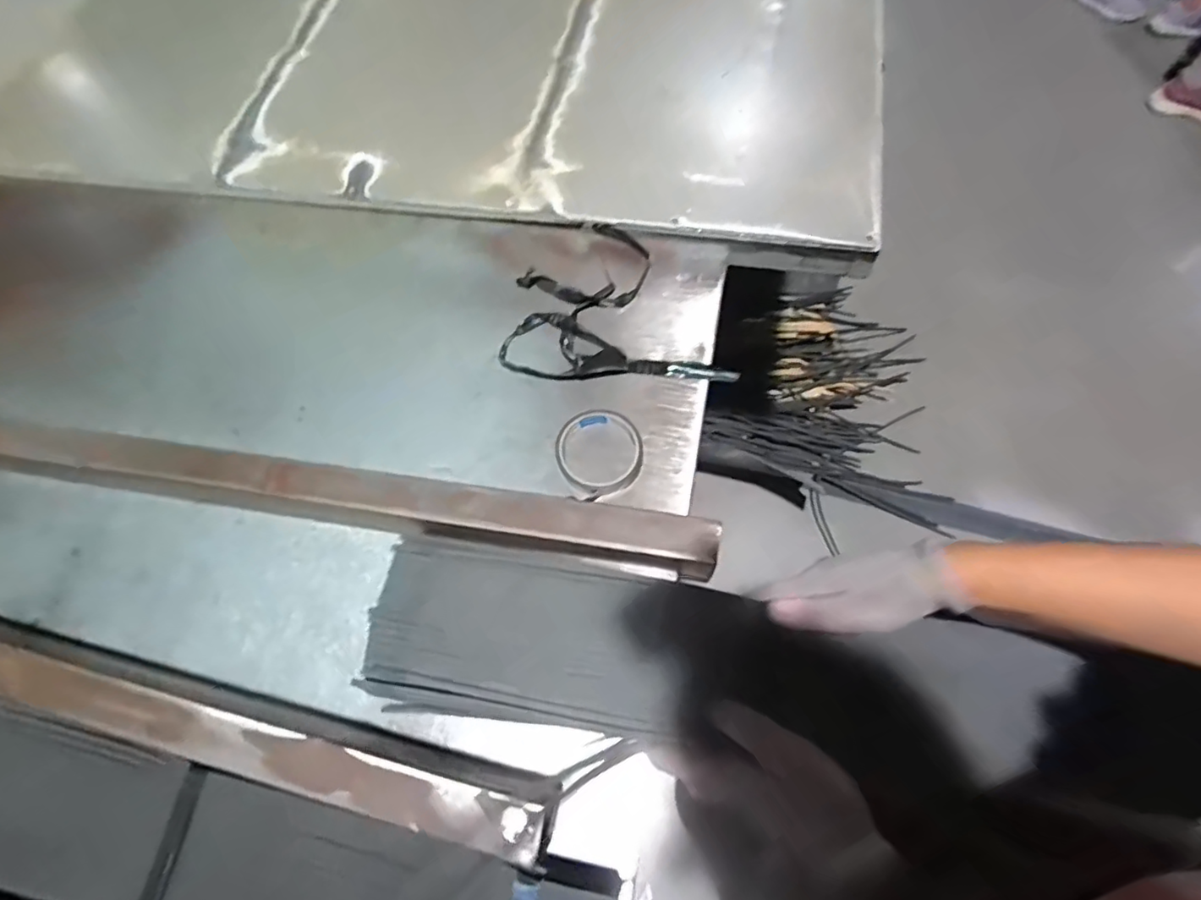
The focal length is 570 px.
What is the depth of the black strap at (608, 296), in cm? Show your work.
Edges: (509, 370), (735, 372)
Physical span ≈ 26.4 cm
Apparent span = √((735 − 509)² + (372 − 370)²) = 226 px
Depth = focal length × physical span / apparent span = 570 × 26.4 / 226 = 66.6 cm
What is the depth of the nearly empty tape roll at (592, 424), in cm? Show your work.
Edges: (598, 410), (597, 501)
Physical span ≈ 9.4 cm
Apparent span = √((598 − 597)² + (501 − 410)²) = 91 px
Depth = focal length × physical span / apparent span = 570 × 9.4 / 91 = 58.9 cm
